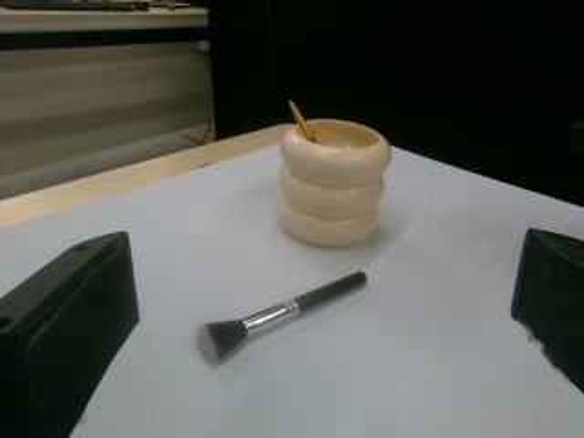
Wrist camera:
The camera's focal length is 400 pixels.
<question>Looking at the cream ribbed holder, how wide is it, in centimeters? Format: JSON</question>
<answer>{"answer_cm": 9.4}</answer>
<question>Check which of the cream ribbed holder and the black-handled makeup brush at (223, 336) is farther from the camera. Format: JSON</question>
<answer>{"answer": "cream ribbed holder"}</answer>
